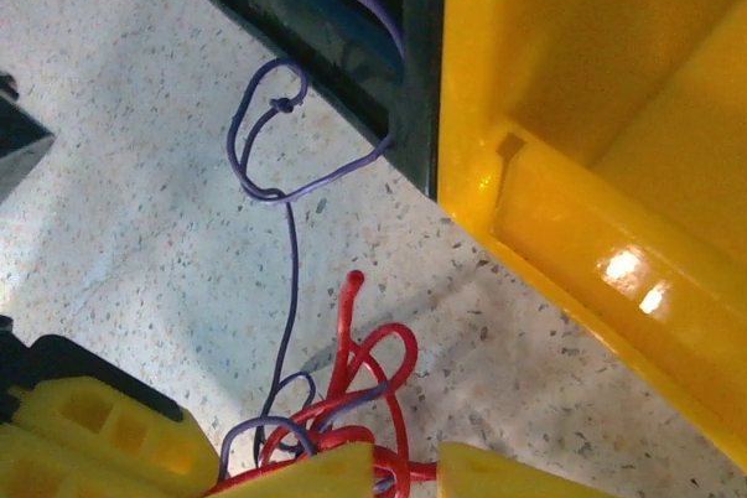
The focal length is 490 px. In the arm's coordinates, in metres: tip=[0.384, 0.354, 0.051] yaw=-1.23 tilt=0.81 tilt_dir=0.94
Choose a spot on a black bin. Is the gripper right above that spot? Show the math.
Black bin: at (347, 46)
Where the gripper would land: (479, 442)
Offset right in the picture ≈ -0.004 m
Offset up in the picture ≈ 0.082 m
Picture right, in the arm's axes = (cos(yaw), sin(yaw)) = (cos(-1.23), sin(-1.23)) = (0.334, -0.942)
Picture up, in the arm's axes = (-sin(yaw), cos(yaw)) = (0.942, 0.334)
Move = offset right × picture right + offset up × picture up = -0.004 × (0.334, -0.942) + 0.082 × (0.942, 0.334) = (0.076, 0.031) m
Target = tip + move = (0.384, 0.354) + (0.076, 0.031) = (0.460, 0.385) m
Distance to move = √(0.076² + 0.031²) = 0.082 m
Lined up (within 0.02 m)? 0.082 ≥ 0.02, so no
